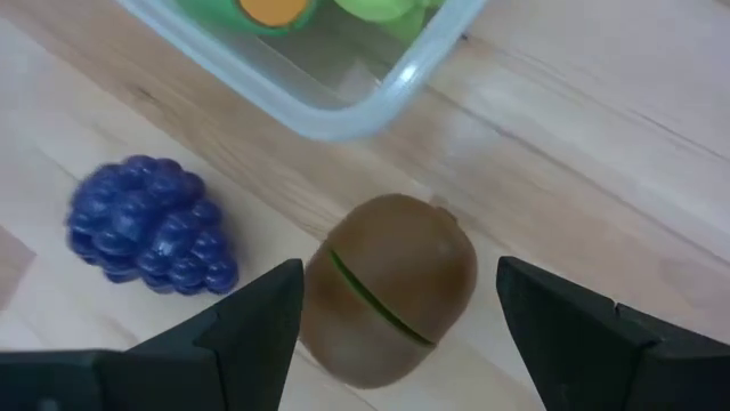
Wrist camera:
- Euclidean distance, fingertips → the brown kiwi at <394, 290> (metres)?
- The fingertips are 0.006 m from the brown kiwi at <394, 290>.
